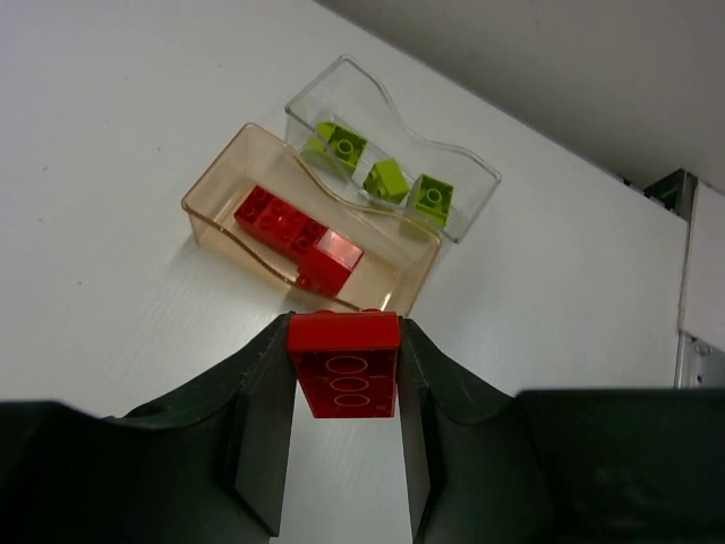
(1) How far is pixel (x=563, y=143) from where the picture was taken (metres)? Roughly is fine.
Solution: 0.53 metres
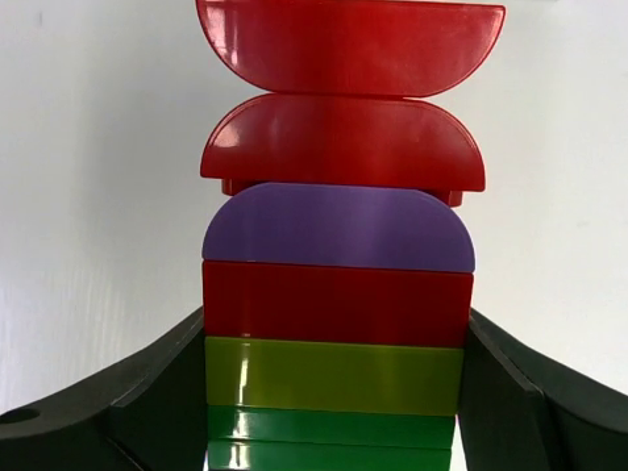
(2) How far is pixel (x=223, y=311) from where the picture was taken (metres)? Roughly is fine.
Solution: 0.12 metres
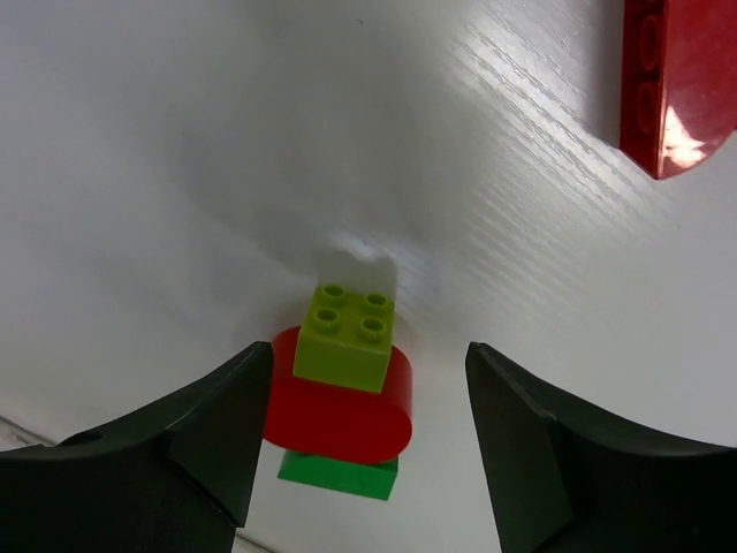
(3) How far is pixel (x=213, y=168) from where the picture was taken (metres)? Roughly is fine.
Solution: 0.15 metres
